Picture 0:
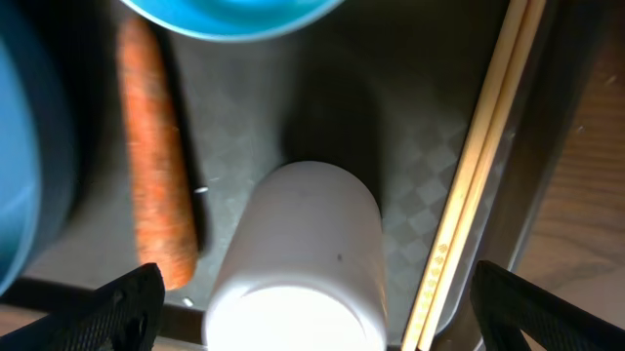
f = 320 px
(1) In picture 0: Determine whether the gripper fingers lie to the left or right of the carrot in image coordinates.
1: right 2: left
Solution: 1
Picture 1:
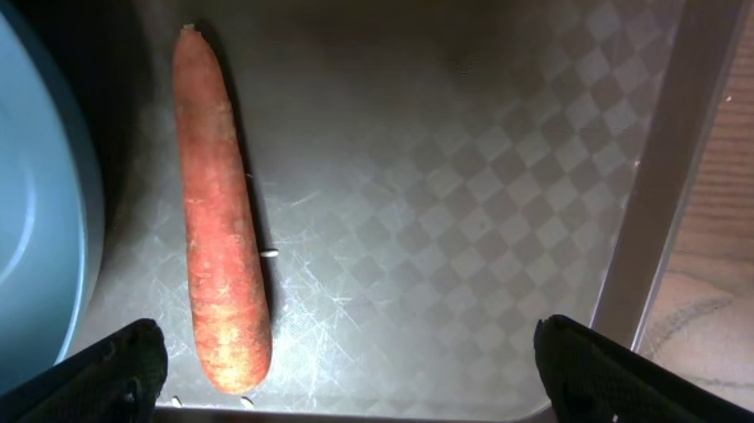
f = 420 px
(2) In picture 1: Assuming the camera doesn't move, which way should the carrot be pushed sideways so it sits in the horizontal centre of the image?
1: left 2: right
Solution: 2
